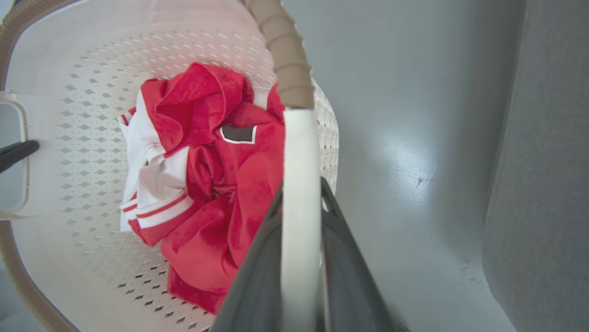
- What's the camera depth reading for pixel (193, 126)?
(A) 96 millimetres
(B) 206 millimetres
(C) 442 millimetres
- B
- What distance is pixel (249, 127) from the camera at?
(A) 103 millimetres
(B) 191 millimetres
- B
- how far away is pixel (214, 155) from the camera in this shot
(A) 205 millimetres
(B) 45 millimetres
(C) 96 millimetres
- A
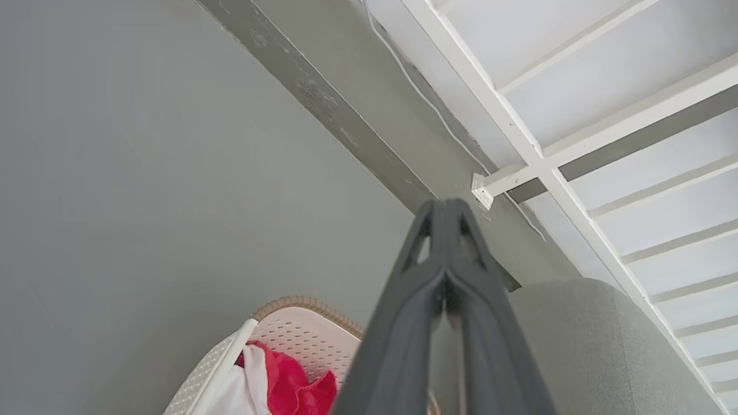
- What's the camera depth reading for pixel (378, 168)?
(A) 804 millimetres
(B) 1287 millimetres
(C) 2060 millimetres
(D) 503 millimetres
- A
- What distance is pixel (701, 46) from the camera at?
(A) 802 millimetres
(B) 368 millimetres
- A
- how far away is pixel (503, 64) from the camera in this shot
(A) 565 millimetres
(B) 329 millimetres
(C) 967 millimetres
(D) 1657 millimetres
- C
